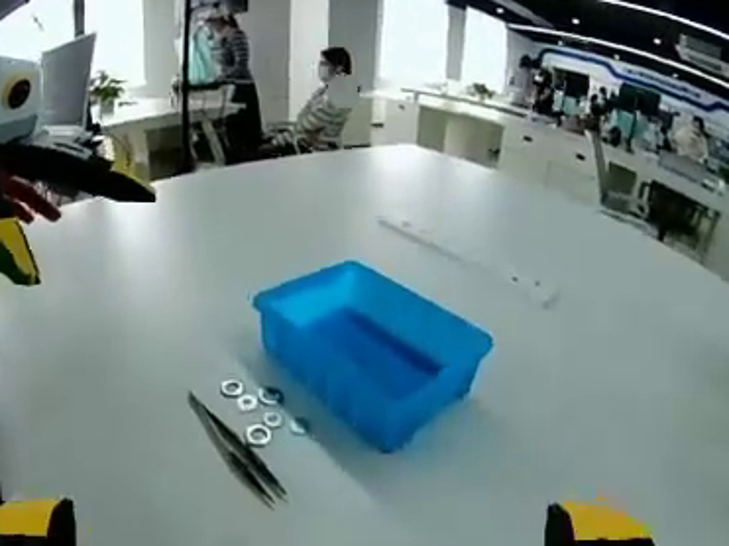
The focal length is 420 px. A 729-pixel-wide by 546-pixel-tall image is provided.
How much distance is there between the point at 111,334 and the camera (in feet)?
1.16

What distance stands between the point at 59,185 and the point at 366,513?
1.090 ft

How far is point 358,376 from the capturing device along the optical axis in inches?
10.54

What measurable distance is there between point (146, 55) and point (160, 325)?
12.994 ft

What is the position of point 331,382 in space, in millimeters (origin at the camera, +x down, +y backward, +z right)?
(80, -297, -24)

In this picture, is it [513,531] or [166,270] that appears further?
[166,270]

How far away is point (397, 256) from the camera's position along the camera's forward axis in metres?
0.58

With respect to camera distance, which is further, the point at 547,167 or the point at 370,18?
the point at 370,18

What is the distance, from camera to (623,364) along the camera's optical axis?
395mm

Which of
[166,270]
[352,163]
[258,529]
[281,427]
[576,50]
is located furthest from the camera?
[576,50]

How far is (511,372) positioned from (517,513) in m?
0.16

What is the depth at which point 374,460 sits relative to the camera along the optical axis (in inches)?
10.35

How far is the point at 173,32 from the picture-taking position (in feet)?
10.66

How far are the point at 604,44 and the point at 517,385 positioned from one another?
6.32m

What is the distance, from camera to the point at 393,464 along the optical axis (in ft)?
0.86

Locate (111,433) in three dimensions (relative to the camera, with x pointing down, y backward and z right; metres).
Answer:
(0.115, -0.247, -0.185)

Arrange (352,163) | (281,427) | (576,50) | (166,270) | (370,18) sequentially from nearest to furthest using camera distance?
(281,427) → (166,270) → (352,163) → (370,18) → (576,50)

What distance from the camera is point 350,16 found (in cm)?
364.3

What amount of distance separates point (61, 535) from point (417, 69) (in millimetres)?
5511

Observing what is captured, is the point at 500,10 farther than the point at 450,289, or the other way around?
the point at 500,10

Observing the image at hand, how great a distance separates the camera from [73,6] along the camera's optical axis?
2352mm

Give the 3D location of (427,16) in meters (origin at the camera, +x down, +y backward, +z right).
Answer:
(-3.345, -4.636, 0.900)

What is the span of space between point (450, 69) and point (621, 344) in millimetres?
5648
